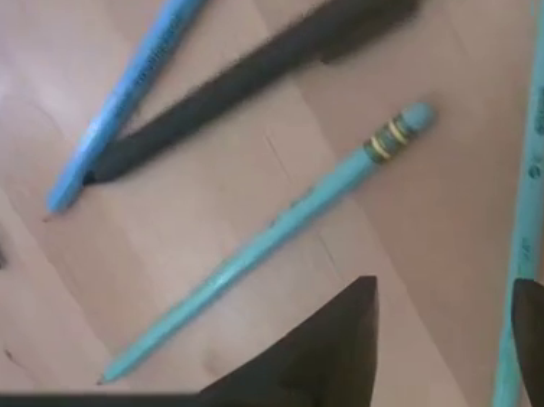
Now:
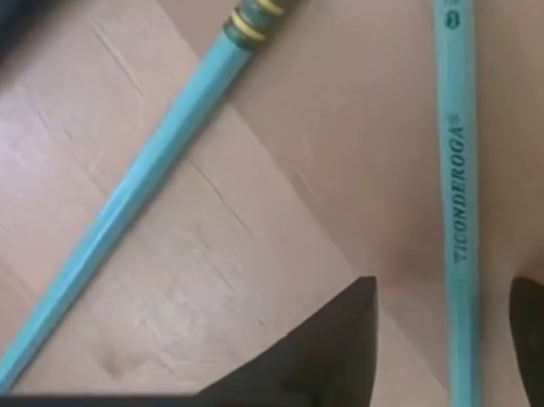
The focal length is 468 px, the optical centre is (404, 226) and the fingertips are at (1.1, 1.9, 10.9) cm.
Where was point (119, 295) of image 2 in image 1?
[232, 315]
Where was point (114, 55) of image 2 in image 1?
[273, 146]
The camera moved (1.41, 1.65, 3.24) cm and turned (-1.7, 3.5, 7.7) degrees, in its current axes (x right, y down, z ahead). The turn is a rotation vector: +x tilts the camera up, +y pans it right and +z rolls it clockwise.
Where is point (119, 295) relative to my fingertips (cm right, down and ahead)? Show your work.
Same point in image 1: (232, 315)
Lens distortion: small
Corrected for the turn = (232, 315) rotated by (1.7, -3.5, -7.7) degrees = (213, 327)
Parallax in x = 213 - 119 = 94 px
Pixels from centre = 213 - 404 = -191 px
Depth = (focal length * move right - pixels from centre * move ahead) / parallax = (468 * 1.41 - (-191) * 3.24) / 94 = (659.88 - (-618.84)) / 94 = 1278.72 / 94 = 13.6 cm
Right of the camera = (x - centre x) * depth / focal length = (119 - 404) * 13.6 / 468 = -8.3 cm
Down from the camera = (y - centre y) * depth / focal length = (295 - 226) * 13.6 / 468 = 2.0 cm
Offset = (right, down, depth) - fingertips = (-8.3, 2.0, 13.6) - (1.1, 1.9, 10.9) = (-9.4, 0.1, 2.7) cm
Is that point where the fingertips would close? no
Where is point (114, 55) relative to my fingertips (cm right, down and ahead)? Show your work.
Same point in image 1: (273, 146)
Lens distortion: small
Corrected for the turn = (273, 146) rotated by (1.7, -3.5, -7.7) degrees = (230, 151)
Parallax in x = 230 - 114 = 116 px
Pixels from centre = 230 - 404 = -174 px
Depth = (focal length * move right - pixels from centre * move ahead) / parallax = (468 * 1.41 - (-174) * 3.24) / 116 = (659.88 - (-563.76)) / 116 = 1223.64 / 116 = 10.5 cm
Right of the camera = (x - centre x) * depth / focal length = (114 - 404) * 10.5 / 468 = -6.5 cm
Down from the camera = (y - centre y) * depth / focal length = (55 - 226) * 10.5 / 468 = -3.8 cm
Offset = (right, down, depth) - fingertips = (-6.5, -3.8, 10.5) - (1.1, 1.9, 10.9) = (-7.6, -5.7, -0.4) cm
Is that point where the fingertips would close? no
